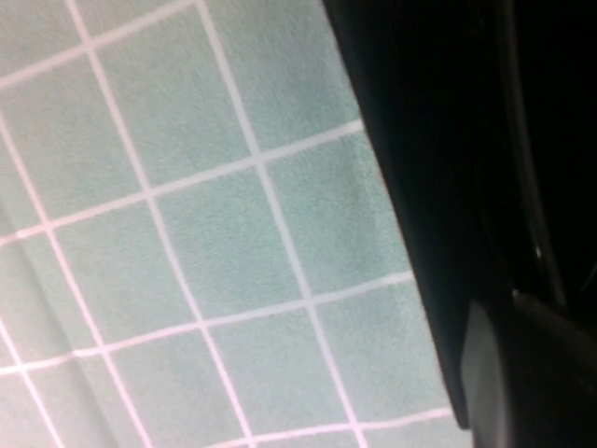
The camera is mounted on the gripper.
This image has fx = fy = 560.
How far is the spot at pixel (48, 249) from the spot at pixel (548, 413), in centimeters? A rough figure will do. 18
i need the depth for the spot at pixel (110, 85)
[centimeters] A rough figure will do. 18
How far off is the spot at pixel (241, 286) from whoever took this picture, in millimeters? 189
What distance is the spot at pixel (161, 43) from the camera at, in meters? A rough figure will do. 0.17
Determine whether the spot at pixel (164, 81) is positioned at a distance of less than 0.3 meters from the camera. yes
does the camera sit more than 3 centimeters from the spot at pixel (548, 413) yes
